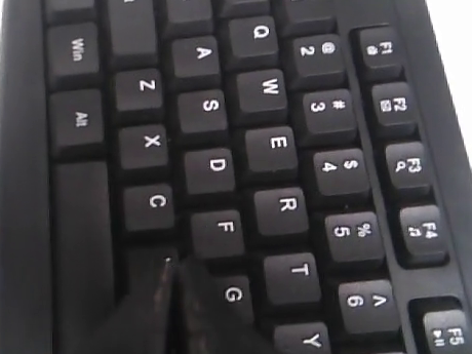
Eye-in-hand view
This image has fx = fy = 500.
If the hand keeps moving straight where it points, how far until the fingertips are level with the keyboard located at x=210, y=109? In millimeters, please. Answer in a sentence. The along-axis distance from the fingertips to the keyboard located at x=210, y=109 works out to 53 mm.
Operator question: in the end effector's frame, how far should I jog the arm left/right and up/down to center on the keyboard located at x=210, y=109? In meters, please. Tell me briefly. Move 0.012 m right and 0.040 m up.
